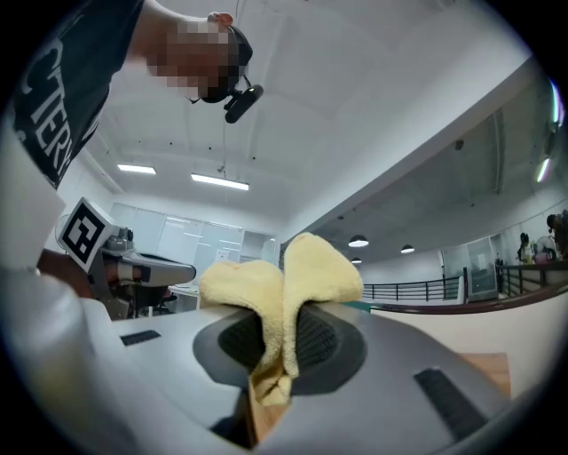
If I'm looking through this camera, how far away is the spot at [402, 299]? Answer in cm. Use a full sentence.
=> Looking through the camera, the spot at [402, 299] is about 387 centimeters away.
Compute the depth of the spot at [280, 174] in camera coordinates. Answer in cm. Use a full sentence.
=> Relative to the camera, the spot at [280, 174] sits at a depth of 312 centimeters.
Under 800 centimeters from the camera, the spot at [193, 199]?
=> yep
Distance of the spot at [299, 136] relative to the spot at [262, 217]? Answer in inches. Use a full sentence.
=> In the real scene, the spot at [262, 217] and the spot at [299, 136] are separated by 89 inches, point to point.
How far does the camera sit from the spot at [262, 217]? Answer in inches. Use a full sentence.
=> The spot at [262, 217] appears at a camera distance of 148 inches.
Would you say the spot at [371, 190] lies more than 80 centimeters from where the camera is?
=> yep
